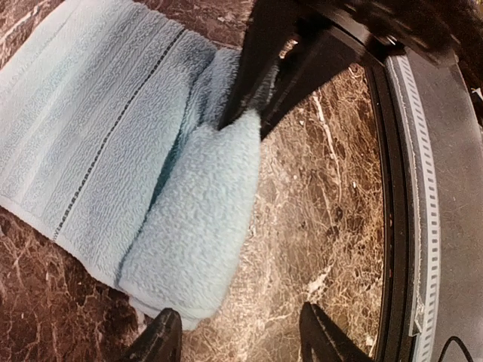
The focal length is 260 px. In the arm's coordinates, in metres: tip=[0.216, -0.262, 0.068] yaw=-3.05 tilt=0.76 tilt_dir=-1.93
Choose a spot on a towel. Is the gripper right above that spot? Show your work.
Towel: at (119, 167)
Spot straight below the gripper: (226, 309)
Gap right in the image: about -0.051 m
Gap up in the image: about 0.069 m
Image right, in the arm's axes = (cos(yaw), sin(yaw)) = (cos(-3.05), sin(-3.05)) = (-0.996, -0.091)
Image up, in the arm's axes = (-sin(yaw), cos(yaw)) = (0.091, -0.996)
Move = gap right * image right + gap up * image up = -0.051 * (-0.996, -0.091) + 0.069 * (0.091, -0.996) = (0.057, -0.064) m
New position = tip + move = (0.216, -0.262) + (0.057, -0.064) = (0.273, -0.326) m
Length of the move = sqrt(0.057^2 + (-0.064)^2) = 0.086 m
Lined up (within 0.02 m)? 0.086 >= 0.02, so no
